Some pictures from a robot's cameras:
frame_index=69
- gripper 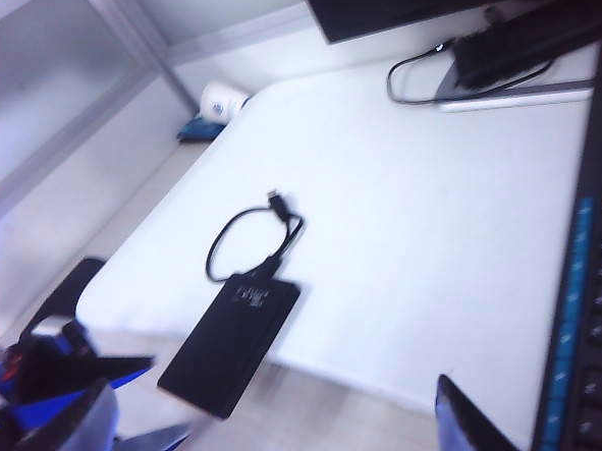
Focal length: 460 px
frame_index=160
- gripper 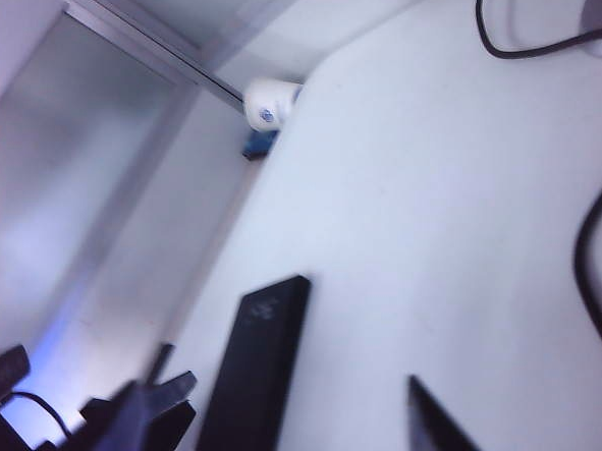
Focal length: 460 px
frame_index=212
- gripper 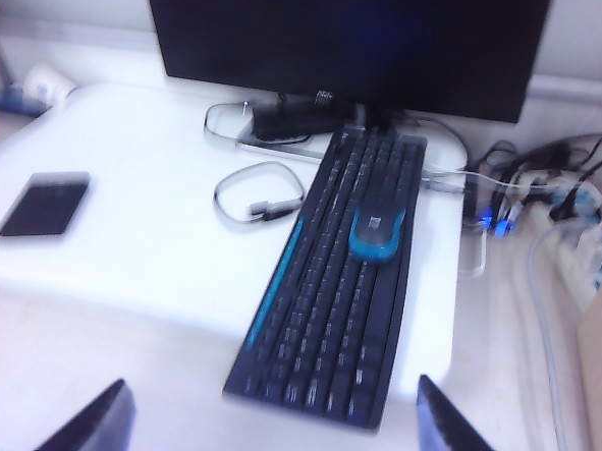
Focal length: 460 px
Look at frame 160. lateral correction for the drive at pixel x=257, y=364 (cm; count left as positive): +3.7
